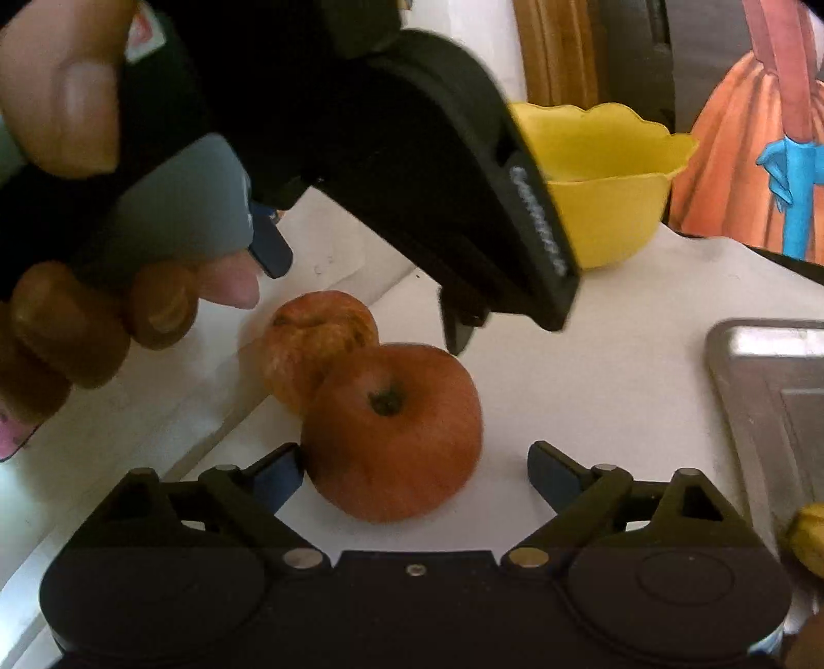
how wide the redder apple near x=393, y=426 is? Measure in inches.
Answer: Maybe 2.6 in.
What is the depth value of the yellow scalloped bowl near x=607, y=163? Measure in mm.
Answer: Looks like 304 mm.
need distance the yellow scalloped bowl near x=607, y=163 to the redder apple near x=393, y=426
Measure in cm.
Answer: Estimated: 33.4 cm.
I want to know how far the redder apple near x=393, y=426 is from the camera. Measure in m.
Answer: Close to 0.124 m.
